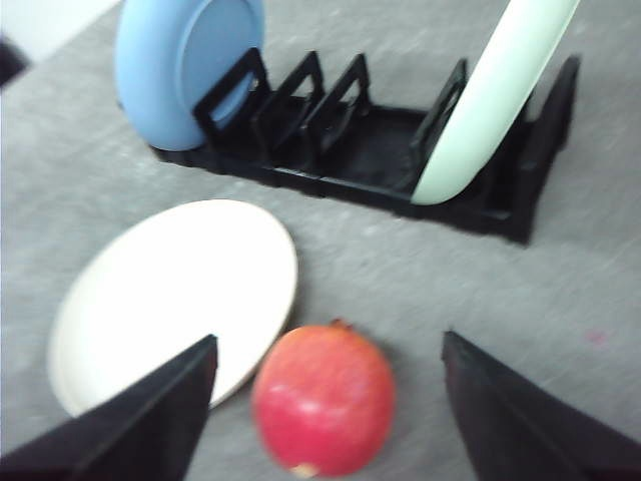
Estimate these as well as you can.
(1) How much deeper does the surface at [238, 246] sit in the image than the surface at [423, 392]? Report lengths in centimetres. Answer in JSON.
Solution: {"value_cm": 12.0}
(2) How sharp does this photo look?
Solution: It looks rather soft and blurry, with little fine detail.
(3) Out of the surface at [374, 434] and the surface at [211, 194], which one is the farther away? Answer in JSON.
Solution: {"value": "surface at [211, 194]"}
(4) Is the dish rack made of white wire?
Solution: No, the rack is black.
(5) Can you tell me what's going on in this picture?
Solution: A round red fruit sits by a white plate on a grey surface, with a black rack holding a blue dish and a pale green one behind them, and dark gripper tips showing at the bottom.
(6) How far off is the pomegranate at [323, 400] from whoever took this picture? Report lengths in centimetres. Answer in JSON.
Solution: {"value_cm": 22.2}
